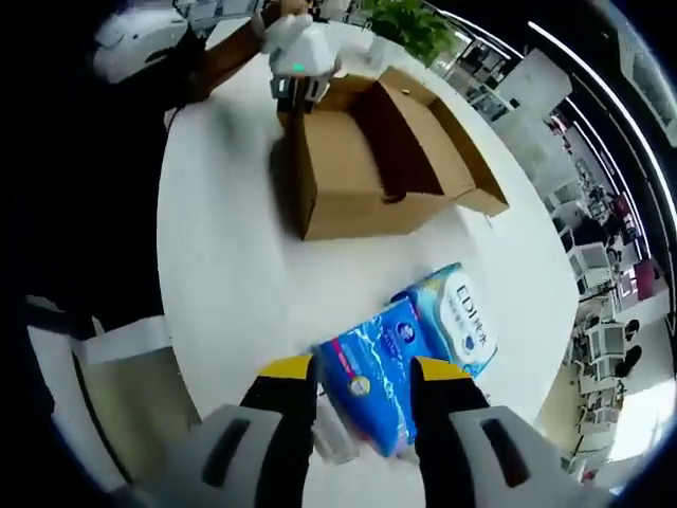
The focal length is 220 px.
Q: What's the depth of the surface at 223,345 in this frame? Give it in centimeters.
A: approx. 18.7 cm
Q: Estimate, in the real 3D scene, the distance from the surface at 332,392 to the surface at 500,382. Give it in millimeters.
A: approx. 310 mm
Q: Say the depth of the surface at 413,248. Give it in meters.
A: approx. 0.314 m
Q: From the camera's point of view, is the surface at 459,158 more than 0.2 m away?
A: yes
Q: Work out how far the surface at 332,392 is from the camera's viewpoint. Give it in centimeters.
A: approx. 18.9 cm
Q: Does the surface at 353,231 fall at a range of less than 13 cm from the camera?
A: no
